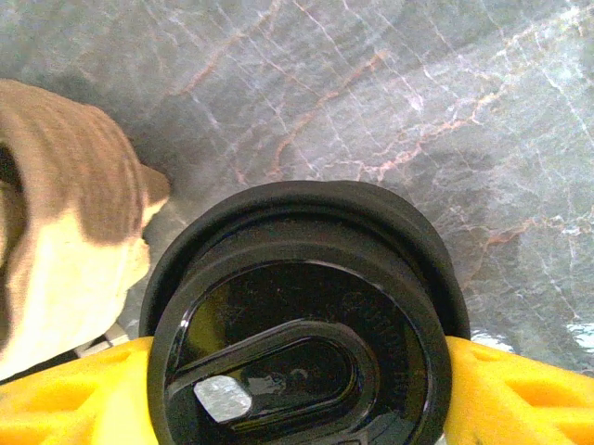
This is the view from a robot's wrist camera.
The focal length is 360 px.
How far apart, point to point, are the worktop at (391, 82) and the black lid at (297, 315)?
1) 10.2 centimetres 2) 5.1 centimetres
1)
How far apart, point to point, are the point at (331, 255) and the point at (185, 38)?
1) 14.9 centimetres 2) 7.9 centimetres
1)
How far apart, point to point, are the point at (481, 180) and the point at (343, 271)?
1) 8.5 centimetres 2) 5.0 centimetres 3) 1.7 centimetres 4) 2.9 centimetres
1)
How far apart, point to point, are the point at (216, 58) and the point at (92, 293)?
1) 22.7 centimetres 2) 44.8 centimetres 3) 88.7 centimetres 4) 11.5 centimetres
4)
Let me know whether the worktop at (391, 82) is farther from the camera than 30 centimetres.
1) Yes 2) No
2)
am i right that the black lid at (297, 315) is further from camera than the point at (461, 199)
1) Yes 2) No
2)
